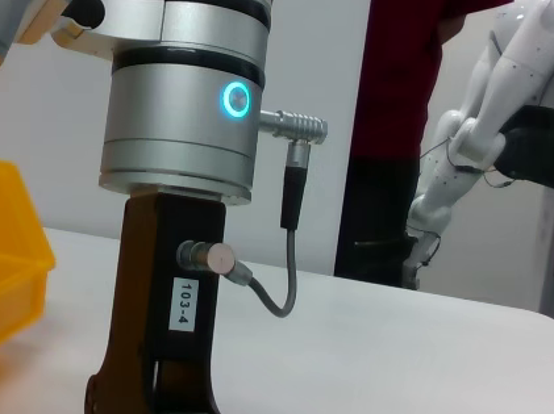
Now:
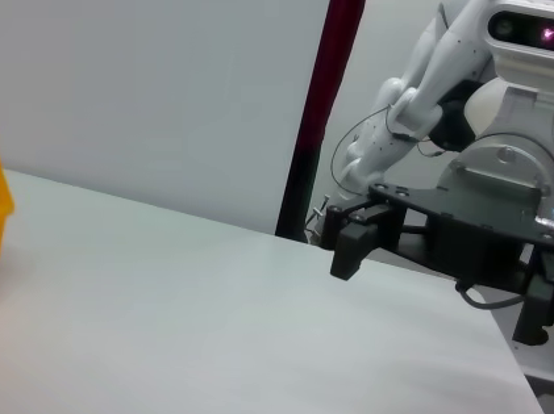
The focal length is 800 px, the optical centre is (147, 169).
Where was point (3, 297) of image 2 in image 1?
[51, 355]
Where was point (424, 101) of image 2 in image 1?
[485, 131]
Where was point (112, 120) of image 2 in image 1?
hidden
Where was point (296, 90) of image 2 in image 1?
[340, 125]
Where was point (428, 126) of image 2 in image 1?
[492, 156]
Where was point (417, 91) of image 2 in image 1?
[477, 121]
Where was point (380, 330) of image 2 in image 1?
[449, 366]
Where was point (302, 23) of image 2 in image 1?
[339, 58]
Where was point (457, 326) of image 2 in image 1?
[532, 357]
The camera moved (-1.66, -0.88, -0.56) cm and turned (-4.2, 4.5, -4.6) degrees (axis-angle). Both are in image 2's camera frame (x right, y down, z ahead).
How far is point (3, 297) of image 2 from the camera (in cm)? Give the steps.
Same point in image 1: (51, 355)
Lens distortion: small
With the camera's turn undone = (51, 355) rotated by (4.2, -4.5, 4.6) degrees = (-24, 285)
Parallax in x = -24 − 3 = -27 px
Pixels from centre = -24 − 147 = -171 px
Depth = (focal length × move right − pixels from centre × move ahead) ÷ parallax = (800 × (-1.66) − (-171) × (-0.56)) ÷ (-27) = (-1328 − 95.76) ÷ (-27) = -1423.76 ÷ (-27) = 52.7 cm
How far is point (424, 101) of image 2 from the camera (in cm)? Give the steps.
Same point in image 1: (485, 131)
Lens distortion: small
With the camera's turn undone = (485, 131) rotated by (4.2, -4.5, 4.6) degrees = (419, 98)
Parallax in x = 419 − 424 = -5 px, too small to triangulate
Depth by eye ≈ 189.2 cm
